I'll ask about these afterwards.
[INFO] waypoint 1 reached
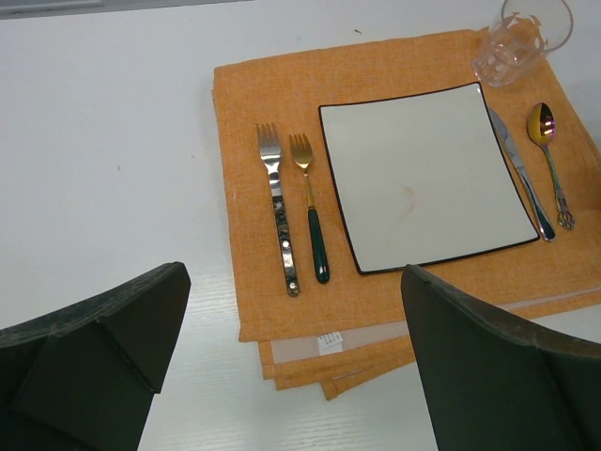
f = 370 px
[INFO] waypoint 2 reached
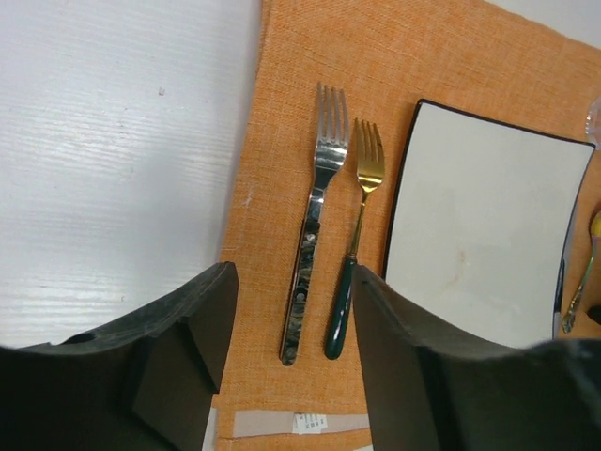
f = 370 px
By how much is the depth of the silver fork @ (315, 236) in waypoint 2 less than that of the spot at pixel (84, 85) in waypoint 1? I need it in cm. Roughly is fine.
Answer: 21 cm.
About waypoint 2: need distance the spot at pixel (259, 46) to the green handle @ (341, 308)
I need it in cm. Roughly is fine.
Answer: 20 cm.
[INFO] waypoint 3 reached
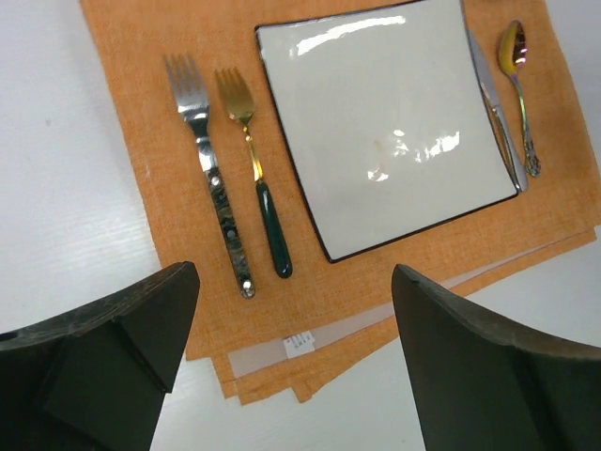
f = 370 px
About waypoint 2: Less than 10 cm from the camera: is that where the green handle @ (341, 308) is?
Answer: No.
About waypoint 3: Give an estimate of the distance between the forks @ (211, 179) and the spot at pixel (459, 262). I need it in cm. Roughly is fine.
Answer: 26 cm.
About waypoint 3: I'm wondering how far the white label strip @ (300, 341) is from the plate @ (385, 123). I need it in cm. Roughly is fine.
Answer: 22 cm.
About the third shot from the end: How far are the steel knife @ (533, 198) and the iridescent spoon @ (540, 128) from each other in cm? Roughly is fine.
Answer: 10 cm.
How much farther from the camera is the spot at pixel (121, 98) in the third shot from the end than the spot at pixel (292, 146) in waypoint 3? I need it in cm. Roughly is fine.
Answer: 16 cm.
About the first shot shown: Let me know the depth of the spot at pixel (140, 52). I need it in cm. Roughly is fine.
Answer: 49 cm.
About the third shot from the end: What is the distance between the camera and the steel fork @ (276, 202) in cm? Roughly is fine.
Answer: 42 cm.
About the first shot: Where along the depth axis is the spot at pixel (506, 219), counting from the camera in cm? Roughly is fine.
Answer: 43 cm.
